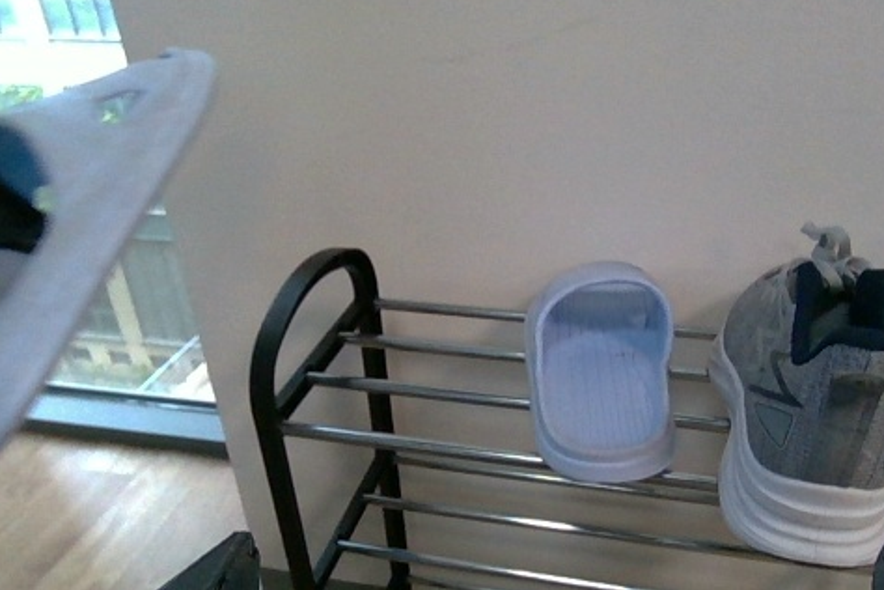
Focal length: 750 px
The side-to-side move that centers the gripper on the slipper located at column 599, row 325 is 2.1 inches to the right.
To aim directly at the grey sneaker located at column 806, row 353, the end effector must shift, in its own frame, down.
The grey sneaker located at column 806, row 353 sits 12.8 inches from the camera.
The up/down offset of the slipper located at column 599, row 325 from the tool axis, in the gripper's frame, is 5.7 inches down.
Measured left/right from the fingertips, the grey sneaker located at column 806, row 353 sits 4.9 inches to the right.
